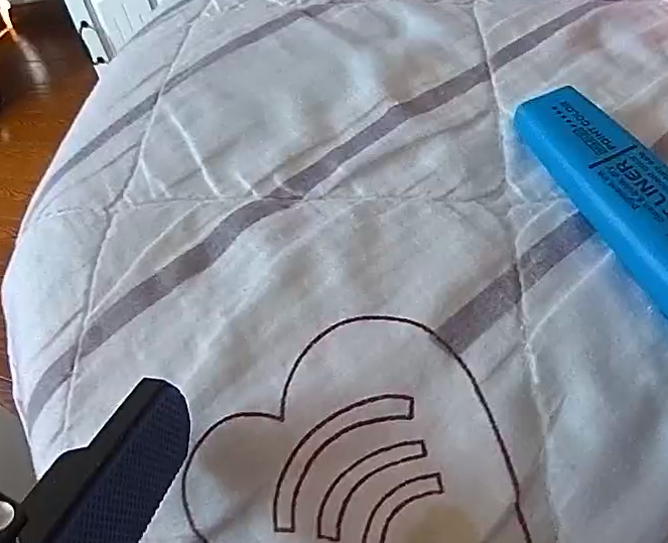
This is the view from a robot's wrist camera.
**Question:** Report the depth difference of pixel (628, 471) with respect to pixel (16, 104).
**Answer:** -1.476 meters

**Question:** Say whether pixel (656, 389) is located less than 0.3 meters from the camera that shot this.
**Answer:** yes

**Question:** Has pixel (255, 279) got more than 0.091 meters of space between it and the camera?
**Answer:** yes

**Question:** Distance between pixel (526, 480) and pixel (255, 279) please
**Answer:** 0.075 meters

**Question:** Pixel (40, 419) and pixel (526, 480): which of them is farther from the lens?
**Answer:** pixel (40, 419)

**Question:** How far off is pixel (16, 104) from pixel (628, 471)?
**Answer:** 1.840 meters

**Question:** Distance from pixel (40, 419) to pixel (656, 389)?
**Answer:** 0.138 meters

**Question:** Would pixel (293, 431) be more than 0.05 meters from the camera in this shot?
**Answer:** yes

